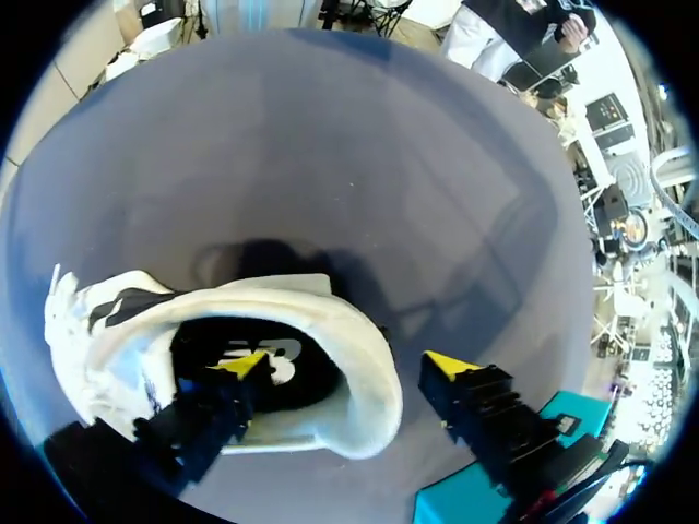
In terms of distance to the camera, between the point at <413, 453> and the point at <200, 105> the larger belongs to the point at <413, 453>.
In camera coordinates, the point at <389, 275> has a depth of 7.3 in.
The distance from the camera to the point at <425, 255> is 7.7 in.
The point at <425, 255> and the point at <409, 426> are 6.5 in apart.
A straight line from the point at <200, 105> to the point at <413, 453> would be 16.6 in long.
